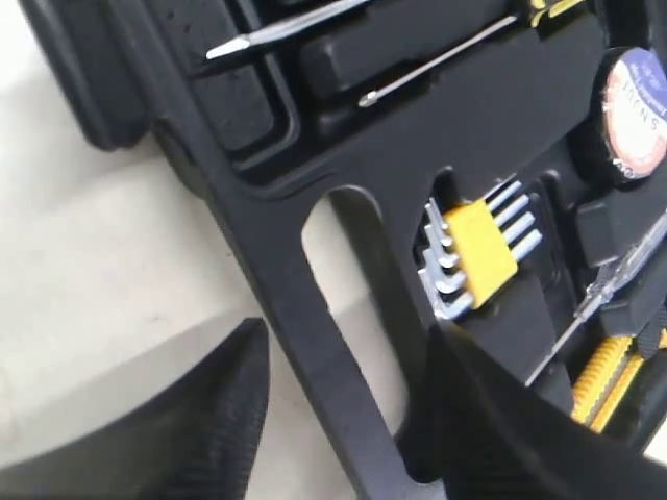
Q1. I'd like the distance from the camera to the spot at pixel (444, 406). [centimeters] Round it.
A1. 10 cm

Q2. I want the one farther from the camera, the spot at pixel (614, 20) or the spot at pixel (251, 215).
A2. the spot at pixel (614, 20)

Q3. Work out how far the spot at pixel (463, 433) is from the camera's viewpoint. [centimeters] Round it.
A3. 9 cm

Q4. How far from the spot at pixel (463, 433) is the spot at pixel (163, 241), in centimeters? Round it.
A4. 8 cm

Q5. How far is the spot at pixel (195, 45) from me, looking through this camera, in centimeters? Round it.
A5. 12 cm

